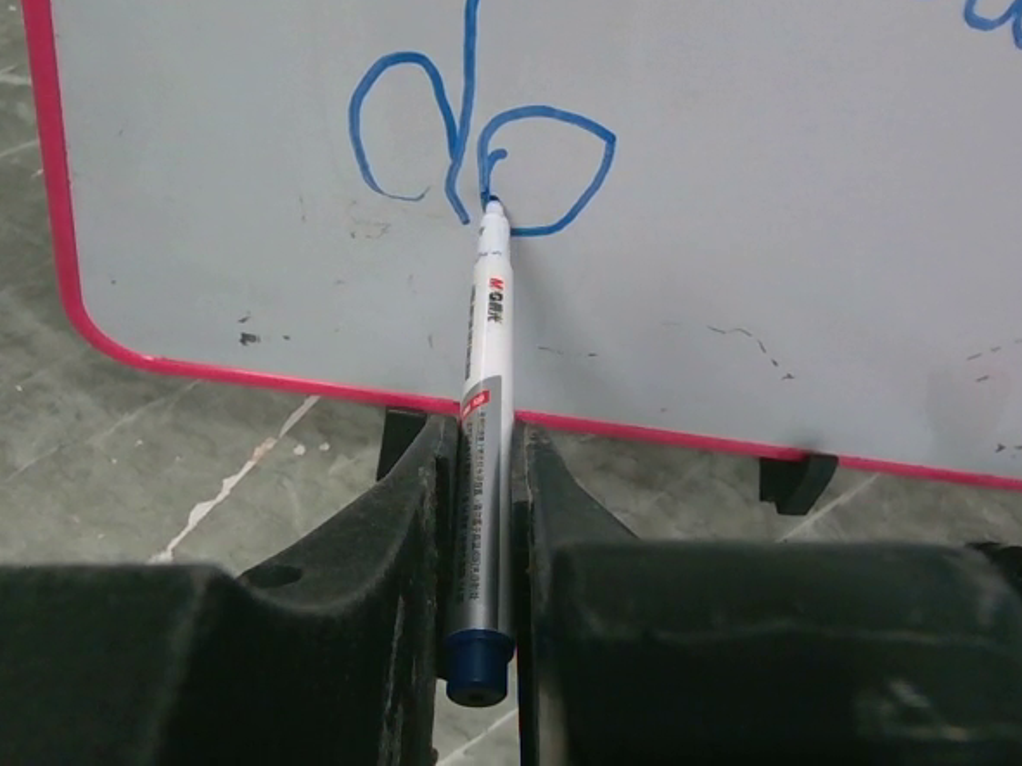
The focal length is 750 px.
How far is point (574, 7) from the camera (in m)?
0.18
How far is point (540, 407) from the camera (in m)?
0.26
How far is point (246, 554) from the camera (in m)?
0.25
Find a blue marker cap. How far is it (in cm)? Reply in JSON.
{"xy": [479, 649], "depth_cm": 10.3}
